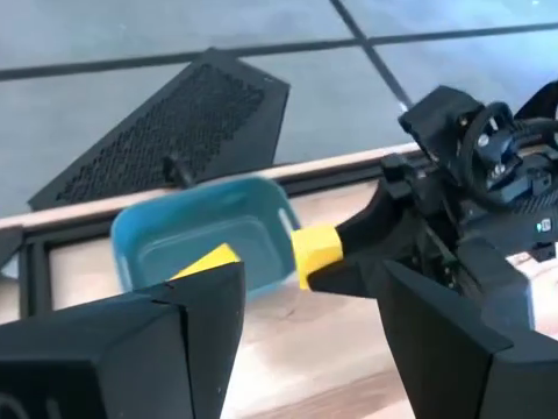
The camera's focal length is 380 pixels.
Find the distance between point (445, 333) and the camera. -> Around 6.9cm.
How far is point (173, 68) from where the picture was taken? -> Around 181.2cm.
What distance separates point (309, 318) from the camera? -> Around 36.0cm.
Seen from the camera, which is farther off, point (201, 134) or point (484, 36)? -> Point (484, 36).
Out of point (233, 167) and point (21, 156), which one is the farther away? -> Point (21, 156).
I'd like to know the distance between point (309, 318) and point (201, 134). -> Around 57.3cm.
